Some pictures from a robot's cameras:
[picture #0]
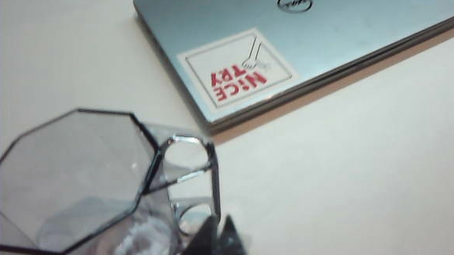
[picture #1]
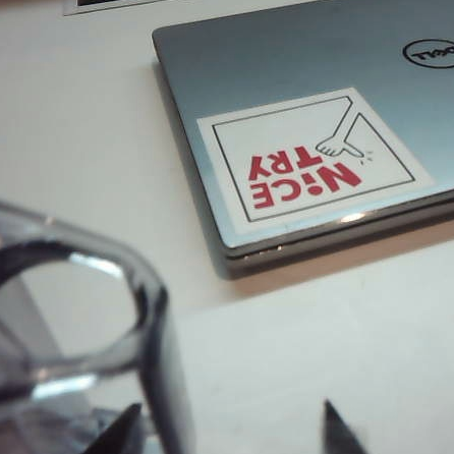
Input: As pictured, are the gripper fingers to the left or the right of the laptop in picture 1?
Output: left
